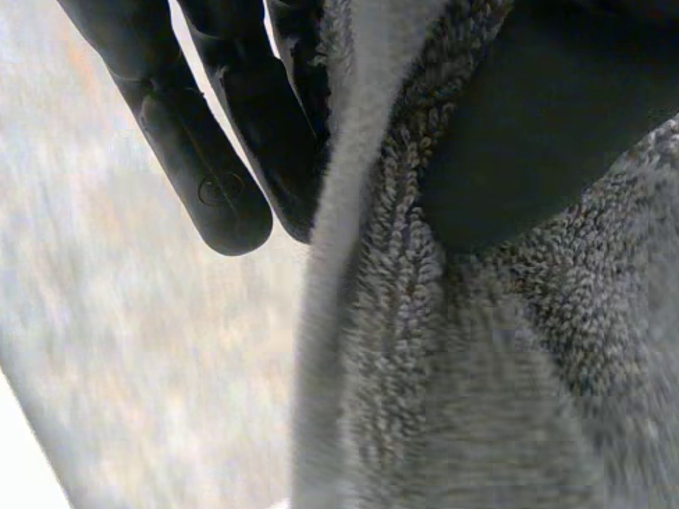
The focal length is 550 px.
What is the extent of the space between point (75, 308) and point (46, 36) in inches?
12.40

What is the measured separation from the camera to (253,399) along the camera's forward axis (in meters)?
0.685

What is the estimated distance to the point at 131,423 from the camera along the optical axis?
67.3 centimetres

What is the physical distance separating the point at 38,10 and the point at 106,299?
1.119 ft

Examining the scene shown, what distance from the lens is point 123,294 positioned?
668 mm

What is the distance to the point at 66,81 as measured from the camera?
65.1 centimetres

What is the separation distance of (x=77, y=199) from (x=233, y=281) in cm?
20.3

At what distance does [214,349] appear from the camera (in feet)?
2.228

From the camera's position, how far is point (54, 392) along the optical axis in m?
0.665

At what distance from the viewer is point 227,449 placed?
2.244 feet

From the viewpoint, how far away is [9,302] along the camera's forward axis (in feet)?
2.157

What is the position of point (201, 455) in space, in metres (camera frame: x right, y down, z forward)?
(-0.167, 0.245, 0.681)

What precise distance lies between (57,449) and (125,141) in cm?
37.2

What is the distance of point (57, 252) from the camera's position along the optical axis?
2.166 ft

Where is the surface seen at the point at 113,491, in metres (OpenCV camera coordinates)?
(-0.268, 0.283, 0.674)

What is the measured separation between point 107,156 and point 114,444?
0.342 metres

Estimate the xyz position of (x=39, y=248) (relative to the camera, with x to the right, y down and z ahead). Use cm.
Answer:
(-34.6, -0.7, 65.8)

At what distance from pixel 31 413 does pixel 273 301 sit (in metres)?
0.305
